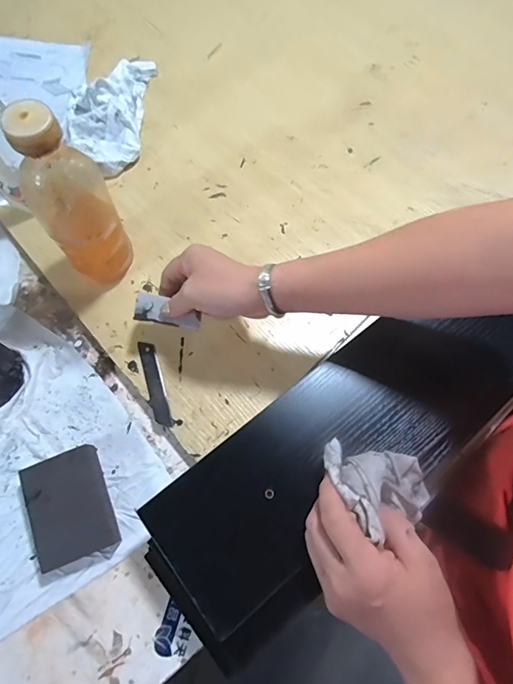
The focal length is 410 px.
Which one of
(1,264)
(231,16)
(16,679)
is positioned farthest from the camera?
(231,16)

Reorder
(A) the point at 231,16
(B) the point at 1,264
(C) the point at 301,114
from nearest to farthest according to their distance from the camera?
(B) the point at 1,264 < (C) the point at 301,114 < (A) the point at 231,16

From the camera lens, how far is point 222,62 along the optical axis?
616 mm

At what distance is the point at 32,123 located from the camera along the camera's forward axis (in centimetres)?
31.0

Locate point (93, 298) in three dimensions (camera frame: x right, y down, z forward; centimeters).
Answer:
(-19.2, -5.1, 48.6)

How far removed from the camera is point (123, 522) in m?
0.412

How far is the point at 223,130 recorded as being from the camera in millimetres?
578

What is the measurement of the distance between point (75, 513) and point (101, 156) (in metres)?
0.421

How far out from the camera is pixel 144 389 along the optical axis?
1.468ft

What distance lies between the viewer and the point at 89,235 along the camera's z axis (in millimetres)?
402

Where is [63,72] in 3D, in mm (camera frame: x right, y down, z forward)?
(-284, -395, 606)

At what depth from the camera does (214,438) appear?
1.409 feet

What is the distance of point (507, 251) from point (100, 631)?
1.533ft

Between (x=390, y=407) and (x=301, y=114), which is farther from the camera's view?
(x=301, y=114)

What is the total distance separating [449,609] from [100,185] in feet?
1.468

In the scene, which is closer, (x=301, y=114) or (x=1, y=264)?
(x=1, y=264)

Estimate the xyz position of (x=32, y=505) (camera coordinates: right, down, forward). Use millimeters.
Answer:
(-214, 156, 394)

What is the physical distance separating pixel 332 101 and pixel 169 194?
275 mm

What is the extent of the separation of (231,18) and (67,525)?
74.7cm

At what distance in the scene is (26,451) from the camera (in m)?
0.436

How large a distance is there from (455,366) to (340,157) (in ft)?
1.019

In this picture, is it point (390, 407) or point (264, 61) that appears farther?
point (264, 61)

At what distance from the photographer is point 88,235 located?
40.1 cm
